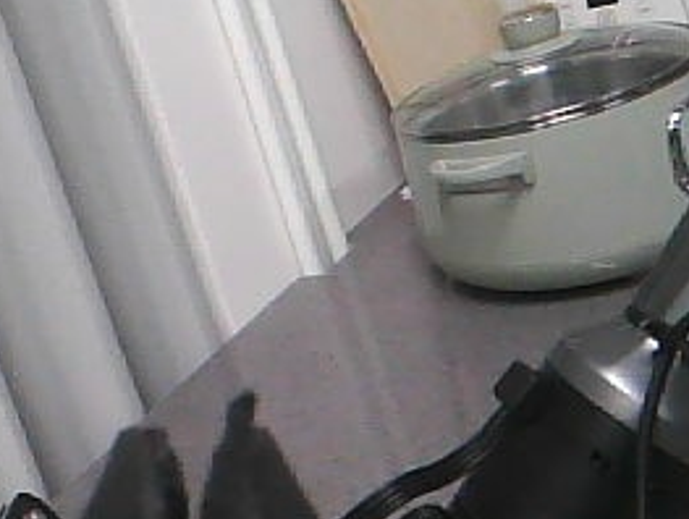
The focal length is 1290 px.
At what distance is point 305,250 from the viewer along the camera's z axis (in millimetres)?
1131

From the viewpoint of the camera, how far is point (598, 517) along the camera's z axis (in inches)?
14.52

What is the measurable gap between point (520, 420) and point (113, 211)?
617 mm

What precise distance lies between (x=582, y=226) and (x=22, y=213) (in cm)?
38.3

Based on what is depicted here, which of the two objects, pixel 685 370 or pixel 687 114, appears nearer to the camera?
pixel 685 370

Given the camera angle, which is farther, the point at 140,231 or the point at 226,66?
the point at 226,66

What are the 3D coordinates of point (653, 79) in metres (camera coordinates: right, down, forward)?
(0.209, -0.123, 0.906)

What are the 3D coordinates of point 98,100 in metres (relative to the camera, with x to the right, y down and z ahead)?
(-0.183, -0.118, 0.945)

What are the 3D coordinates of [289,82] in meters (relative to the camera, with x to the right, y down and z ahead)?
(-0.047, -0.152, 1.105)

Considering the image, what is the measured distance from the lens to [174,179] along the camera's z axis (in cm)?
100.9

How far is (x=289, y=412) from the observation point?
0.898 meters

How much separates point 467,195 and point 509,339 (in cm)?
10.3

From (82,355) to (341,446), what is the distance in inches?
8.30

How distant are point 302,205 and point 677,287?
2.477ft

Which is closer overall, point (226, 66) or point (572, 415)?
point (572, 415)

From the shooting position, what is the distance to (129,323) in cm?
97.8

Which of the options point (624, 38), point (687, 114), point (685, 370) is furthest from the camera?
point (624, 38)

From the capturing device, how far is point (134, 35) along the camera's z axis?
3.201ft

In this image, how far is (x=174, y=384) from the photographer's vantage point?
3.293 ft

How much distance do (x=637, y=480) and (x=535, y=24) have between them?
2.120 ft

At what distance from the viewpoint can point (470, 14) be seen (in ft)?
4.402

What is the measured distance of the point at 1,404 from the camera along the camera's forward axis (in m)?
0.838

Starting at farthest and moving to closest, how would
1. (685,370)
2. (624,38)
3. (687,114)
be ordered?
(624,38)
(687,114)
(685,370)
